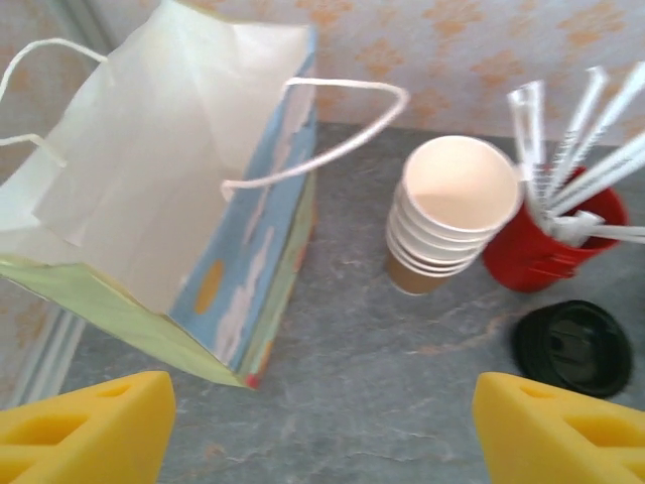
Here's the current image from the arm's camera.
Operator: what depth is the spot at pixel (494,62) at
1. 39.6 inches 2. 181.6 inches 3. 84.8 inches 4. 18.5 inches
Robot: 4.
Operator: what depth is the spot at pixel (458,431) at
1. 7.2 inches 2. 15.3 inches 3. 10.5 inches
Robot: 2.
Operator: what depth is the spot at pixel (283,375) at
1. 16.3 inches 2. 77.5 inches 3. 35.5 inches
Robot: 1.
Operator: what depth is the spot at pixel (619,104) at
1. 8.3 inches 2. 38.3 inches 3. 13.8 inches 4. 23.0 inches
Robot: 3.
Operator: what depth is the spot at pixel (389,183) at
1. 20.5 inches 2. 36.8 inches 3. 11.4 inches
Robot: 1.
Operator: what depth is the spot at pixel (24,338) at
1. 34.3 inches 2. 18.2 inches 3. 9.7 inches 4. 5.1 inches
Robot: 2.
